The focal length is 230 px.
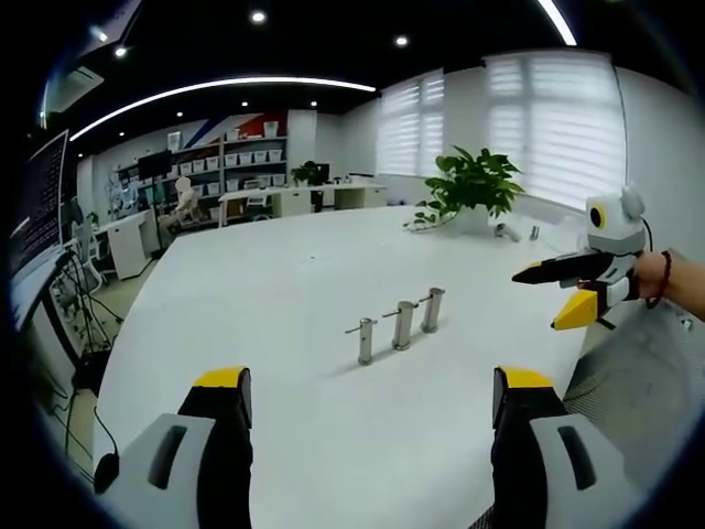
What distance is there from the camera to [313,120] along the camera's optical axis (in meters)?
4.661

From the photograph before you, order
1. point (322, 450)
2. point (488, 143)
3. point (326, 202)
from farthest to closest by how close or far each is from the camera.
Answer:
1. point (326, 202)
2. point (488, 143)
3. point (322, 450)

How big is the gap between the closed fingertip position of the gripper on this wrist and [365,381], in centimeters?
14.8

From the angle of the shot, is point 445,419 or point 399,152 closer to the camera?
point 445,419

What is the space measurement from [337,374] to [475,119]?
315.0 centimetres

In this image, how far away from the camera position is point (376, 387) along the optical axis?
0.238 meters

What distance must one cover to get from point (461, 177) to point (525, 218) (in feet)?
3.629

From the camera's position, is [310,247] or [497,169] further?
[497,169]

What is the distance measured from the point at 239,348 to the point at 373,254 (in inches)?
16.94

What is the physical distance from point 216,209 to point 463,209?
198.65 inches

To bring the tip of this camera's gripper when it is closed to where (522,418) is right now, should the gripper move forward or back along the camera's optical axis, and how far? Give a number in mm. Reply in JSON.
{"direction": "back", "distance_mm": 56}

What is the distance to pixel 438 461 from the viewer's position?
5.89 inches

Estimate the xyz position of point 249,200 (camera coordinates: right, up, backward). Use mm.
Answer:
(-2430, 1405, -4185)

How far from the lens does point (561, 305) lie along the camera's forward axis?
37.9 cm

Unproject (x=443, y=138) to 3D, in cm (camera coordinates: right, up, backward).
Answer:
(105.2, 182.2, -277.2)

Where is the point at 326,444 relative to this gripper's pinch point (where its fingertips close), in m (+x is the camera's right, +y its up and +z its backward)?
(-0.042, -0.104, -0.052)

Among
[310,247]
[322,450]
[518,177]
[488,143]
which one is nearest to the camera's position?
[322,450]

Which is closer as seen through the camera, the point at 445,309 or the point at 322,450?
the point at 322,450

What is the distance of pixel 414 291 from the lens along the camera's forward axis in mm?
444

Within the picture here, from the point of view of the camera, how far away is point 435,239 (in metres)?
0.787

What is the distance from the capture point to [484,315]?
367 millimetres

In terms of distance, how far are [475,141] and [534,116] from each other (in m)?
0.892

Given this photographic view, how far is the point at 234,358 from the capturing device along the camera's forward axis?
256 millimetres

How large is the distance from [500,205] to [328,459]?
96.4 cm

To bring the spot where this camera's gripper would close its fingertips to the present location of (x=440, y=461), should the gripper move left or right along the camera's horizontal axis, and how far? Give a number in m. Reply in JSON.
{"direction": "right", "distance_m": 0.062}

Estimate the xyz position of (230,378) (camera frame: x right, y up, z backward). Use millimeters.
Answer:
(-59, -47, -79)

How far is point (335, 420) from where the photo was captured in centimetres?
19.5
